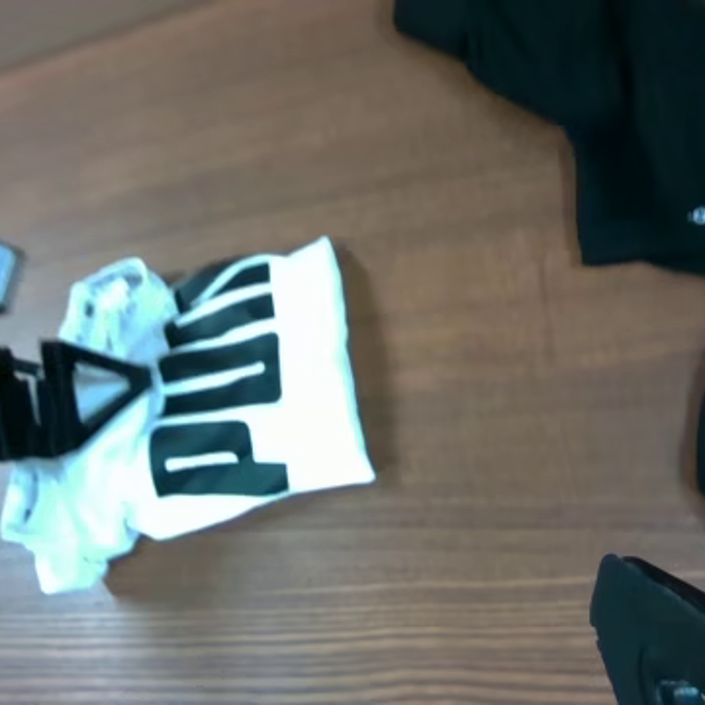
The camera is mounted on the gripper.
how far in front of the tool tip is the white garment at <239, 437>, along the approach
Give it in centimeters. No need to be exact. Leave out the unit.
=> 26
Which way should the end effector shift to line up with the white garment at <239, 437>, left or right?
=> left
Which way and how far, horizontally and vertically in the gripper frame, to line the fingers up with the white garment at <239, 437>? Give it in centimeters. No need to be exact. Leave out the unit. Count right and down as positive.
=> -4, 14
